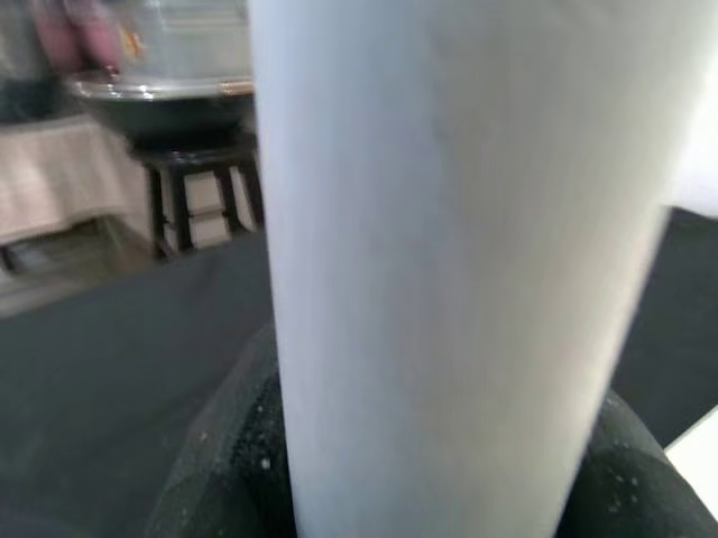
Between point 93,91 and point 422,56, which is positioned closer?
point 422,56

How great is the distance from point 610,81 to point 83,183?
111.9 cm

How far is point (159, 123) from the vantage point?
2.613 ft

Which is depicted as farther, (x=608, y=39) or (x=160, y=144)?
(x=160, y=144)

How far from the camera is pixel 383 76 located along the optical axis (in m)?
0.04

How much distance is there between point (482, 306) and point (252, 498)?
0.121 feet

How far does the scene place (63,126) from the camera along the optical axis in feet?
2.99

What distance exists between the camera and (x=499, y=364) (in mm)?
52

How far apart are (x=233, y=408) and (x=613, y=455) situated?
0.05m

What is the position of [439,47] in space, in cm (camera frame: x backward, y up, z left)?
(-4.0, 1.9, -0.7)

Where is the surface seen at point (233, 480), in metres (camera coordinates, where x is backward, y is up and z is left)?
(-0.055, -0.027, 0.015)

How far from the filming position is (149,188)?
0.92m

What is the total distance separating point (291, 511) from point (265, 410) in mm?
14

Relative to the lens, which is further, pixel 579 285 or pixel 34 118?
pixel 34 118

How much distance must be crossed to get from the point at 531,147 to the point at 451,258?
13 millimetres

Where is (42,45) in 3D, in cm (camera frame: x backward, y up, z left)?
(-89.3, 43.1, 62.4)

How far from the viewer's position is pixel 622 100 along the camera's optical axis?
0.139ft

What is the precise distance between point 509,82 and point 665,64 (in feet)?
0.05

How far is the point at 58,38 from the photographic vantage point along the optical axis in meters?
0.91

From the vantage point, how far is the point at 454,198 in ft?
0.14

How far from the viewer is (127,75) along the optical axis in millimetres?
845
